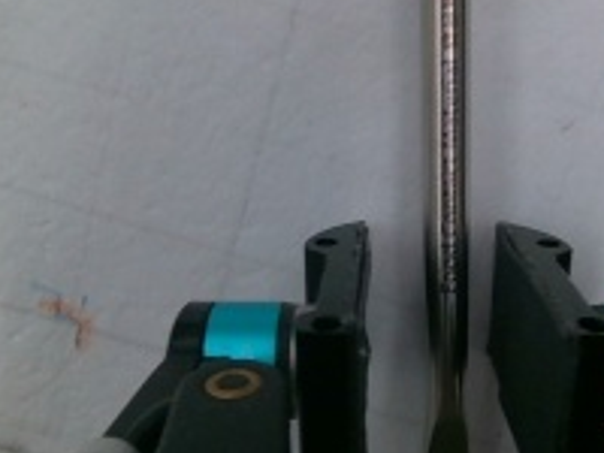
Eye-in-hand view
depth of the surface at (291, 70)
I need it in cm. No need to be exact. 10
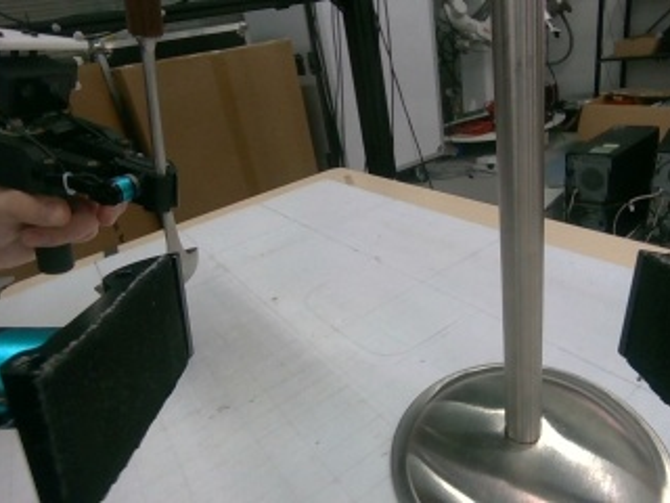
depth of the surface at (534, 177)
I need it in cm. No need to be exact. 18
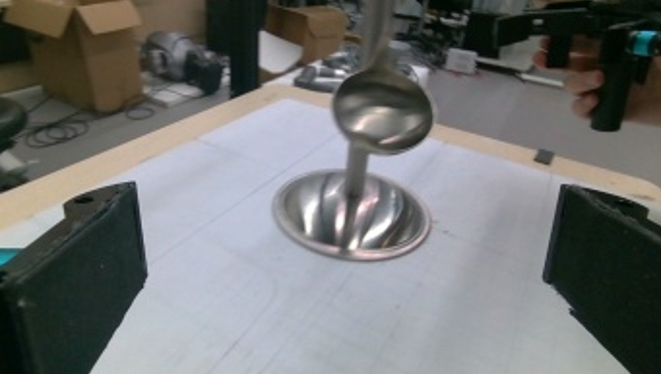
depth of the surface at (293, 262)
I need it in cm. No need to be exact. 34
